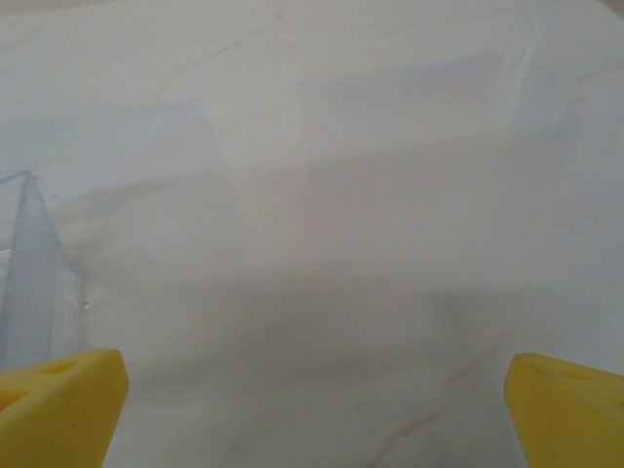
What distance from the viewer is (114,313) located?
17.7 cm

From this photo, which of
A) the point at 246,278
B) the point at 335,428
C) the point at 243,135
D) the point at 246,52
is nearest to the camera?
the point at 335,428

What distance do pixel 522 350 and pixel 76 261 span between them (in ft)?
0.69

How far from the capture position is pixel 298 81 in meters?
0.26

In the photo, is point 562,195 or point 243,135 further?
point 243,135

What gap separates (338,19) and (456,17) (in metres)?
0.09

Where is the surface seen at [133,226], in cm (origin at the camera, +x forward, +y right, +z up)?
(20.5, -9.5, 0.4)

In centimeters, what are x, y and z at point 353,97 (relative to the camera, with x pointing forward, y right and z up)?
(25.0, 2.8, 8.9)

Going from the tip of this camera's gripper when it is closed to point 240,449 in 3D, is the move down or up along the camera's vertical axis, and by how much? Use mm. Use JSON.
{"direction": "down", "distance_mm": 46}

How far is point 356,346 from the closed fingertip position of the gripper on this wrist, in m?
0.07

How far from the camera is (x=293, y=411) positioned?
5.80 inches

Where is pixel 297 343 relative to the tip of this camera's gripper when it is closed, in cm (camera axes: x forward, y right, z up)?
(6.8, -0.7, -1.3)

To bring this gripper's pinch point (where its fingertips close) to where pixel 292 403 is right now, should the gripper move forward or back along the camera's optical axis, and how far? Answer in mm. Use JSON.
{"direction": "forward", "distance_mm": 55}

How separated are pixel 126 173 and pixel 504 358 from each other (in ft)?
0.72

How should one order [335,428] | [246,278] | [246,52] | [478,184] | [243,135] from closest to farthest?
[335,428] → [246,278] → [478,184] → [243,135] → [246,52]

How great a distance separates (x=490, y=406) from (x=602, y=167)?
147mm

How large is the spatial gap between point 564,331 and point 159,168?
0.22 m

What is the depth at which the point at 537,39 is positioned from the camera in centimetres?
26.7

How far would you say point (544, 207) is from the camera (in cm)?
19.1

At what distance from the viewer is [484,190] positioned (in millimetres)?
200

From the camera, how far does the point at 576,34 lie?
268 millimetres

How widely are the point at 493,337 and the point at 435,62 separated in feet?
0.63

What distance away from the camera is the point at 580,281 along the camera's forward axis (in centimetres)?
16.7

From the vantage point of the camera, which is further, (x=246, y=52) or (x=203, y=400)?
(x=246, y=52)

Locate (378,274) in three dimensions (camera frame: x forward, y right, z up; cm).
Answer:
(17.7, 3.2, -1.9)

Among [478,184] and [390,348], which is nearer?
[390,348]

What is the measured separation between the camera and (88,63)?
30.0 cm
